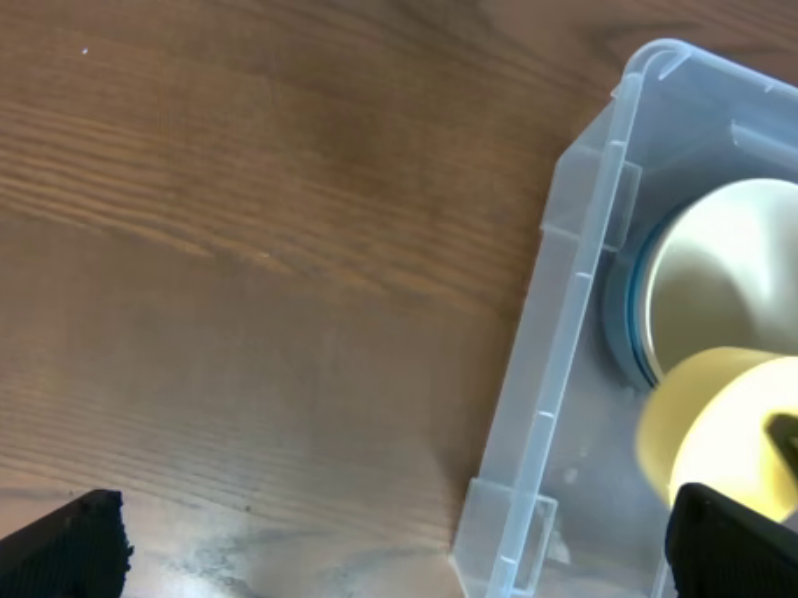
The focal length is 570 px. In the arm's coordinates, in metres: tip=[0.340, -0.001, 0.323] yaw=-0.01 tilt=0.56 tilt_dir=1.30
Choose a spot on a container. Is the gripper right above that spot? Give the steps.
Container: pixel (702, 125)
Going straight down, the gripper lands at: (307, 396)
Error right in the picture ≈ 0.262 m
Error up in the picture ≈ 0.192 m
Picture right, in the arm's axes = (cos(yaw), sin(yaw)) = (cos(-0.01), sin(-0.01)) = (1.000, -0.010)
Picture up, in the arm's axes = (-sin(yaw), cos(yaw)) = (0.010, 1.000)
Move = error right × picture right + error up × picture up = 0.262 × (1.000, -0.010) + 0.192 × (0.010, 1.000) = (0.264, 0.189) m
New position = tip + move = (0.340, -0.001) + (0.264, 0.189) = (0.604, 0.188) m
Length of the move = √(0.264² + 0.189²) = 0.325 m
Lined up (within 0.02 m)? 0.325 ≥ 0.02, so no
